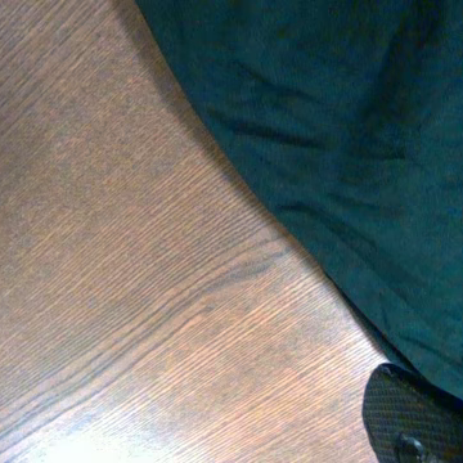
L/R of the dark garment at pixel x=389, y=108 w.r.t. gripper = right
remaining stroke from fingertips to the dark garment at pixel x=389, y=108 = 17.2 cm
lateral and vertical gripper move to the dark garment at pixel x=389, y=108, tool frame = right by 12.3 cm, up by 3.6 cm
